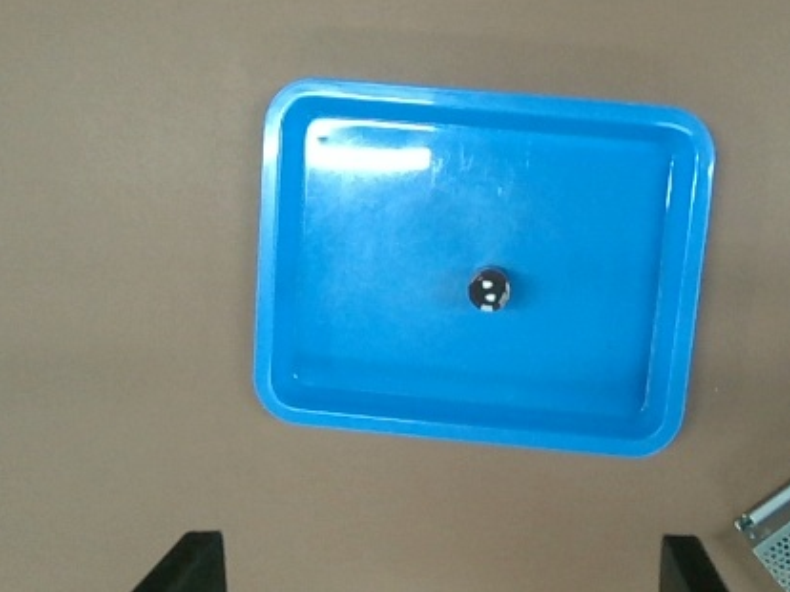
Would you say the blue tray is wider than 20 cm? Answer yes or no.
yes

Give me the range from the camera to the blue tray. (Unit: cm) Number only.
57.8

